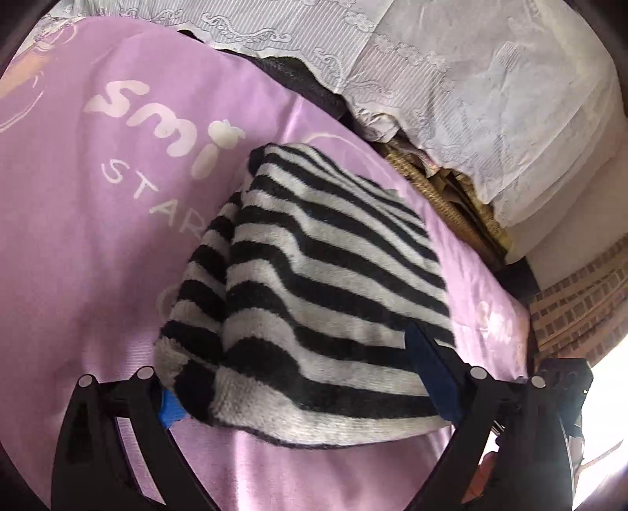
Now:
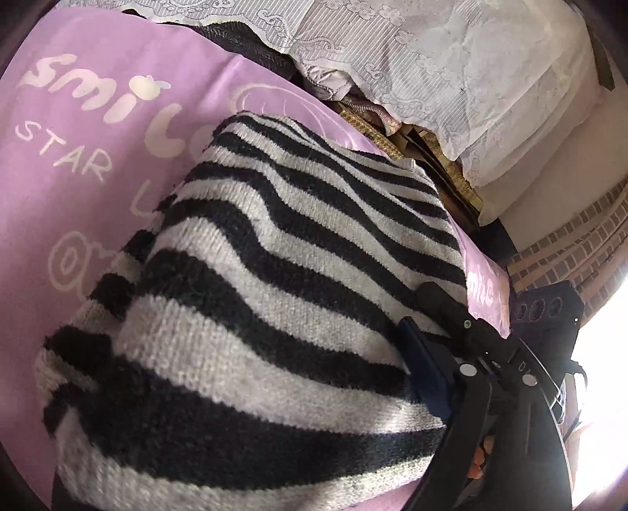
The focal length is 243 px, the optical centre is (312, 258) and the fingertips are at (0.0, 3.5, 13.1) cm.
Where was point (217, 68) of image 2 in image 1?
[283, 112]
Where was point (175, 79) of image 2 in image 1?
[248, 125]
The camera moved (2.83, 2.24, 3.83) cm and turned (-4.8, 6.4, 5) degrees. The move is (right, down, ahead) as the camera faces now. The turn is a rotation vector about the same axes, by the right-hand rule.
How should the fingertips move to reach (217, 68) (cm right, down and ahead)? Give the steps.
In image 1: (283, 112)
Lens distortion: too large to triangulate
Estimated depth ≈ 18.9 cm
Right of the camera ≈ -10.3 cm
Down from the camera ≈ -20.8 cm
From the fingertips = (right, down, depth) − fingertips = (-10.3, -20.8, 18.9) − (0.0, 3.5, 13.1) = (-10.3, -24.3, 5.8) cm
If I closed now, would that point be between the fingertips? no
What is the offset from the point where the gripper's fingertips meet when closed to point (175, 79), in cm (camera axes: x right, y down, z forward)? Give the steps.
In image 1: (248, 125)
Lens distortion: too large to triangulate
Estimated depth ≈ 14.3 cm
Right of the camera ≈ -12.0 cm
Down from the camera ≈ -15.6 cm
From the fingertips = (right, down, depth) − fingertips = (-12.0, -15.6, 14.3) − (0.0, 3.5, 13.1) = (-12.0, -19.1, 1.2) cm
If I closed now, would that point be between the fingertips? no
